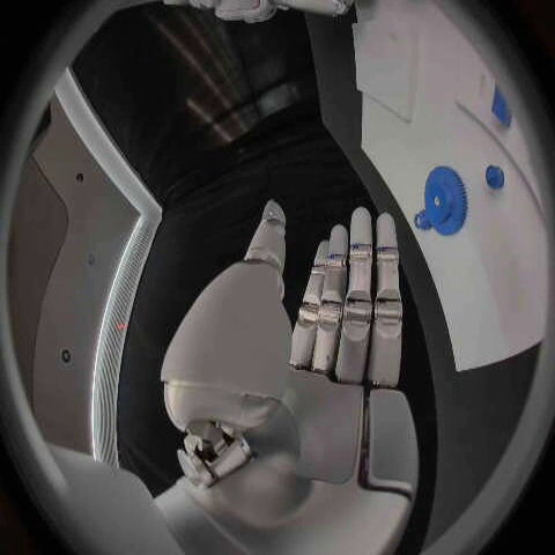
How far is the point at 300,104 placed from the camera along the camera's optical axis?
2.822ft

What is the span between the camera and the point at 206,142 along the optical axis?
40.41 inches

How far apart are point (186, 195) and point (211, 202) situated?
46.4cm

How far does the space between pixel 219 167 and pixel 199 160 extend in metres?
0.19

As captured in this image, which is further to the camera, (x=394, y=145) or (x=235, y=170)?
(x=235, y=170)

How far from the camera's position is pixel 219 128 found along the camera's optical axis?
0.96 metres

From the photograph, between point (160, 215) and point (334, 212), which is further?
point (160, 215)

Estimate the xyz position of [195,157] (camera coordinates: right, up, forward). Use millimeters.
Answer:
(-719, 836, 1103)

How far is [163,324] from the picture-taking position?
877 millimetres

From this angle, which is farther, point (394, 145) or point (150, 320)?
point (150, 320)

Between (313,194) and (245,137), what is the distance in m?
0.73

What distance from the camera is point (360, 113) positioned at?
0.716 ft

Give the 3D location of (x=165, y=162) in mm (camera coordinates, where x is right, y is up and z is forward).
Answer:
(-1035, 848, 1072)

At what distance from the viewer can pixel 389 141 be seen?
0.562 feet

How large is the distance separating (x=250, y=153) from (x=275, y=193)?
47.3 centimetres

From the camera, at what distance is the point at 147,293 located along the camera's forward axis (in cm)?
105.2

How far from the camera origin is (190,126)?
2.951ft
